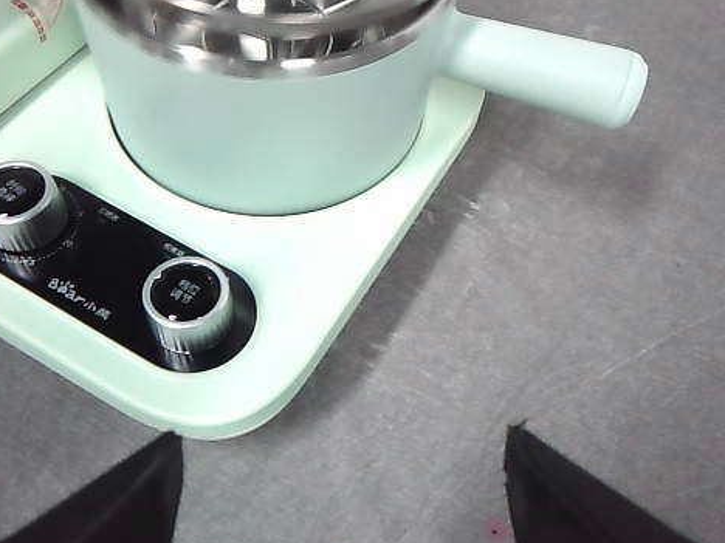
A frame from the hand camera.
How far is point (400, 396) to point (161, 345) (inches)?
4.7
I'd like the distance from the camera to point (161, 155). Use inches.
11.5
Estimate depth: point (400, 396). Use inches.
13.1
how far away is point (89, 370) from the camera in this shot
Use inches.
10.3
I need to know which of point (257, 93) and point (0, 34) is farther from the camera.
point (0, 34)
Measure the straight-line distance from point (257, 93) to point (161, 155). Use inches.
2.6
